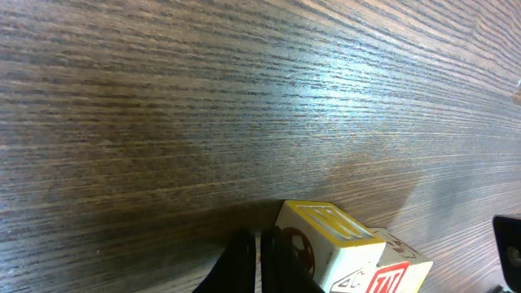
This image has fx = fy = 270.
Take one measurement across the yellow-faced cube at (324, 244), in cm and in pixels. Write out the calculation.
Real size: about 4.0 cm
Edge pixels: (280, 213), (370, 276)
Size in pixels = sqrt((370 - 280)^2 + (276 - 213)^2) = 110 px
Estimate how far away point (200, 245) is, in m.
0.090
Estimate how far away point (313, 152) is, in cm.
10.3
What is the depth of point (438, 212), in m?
0.199
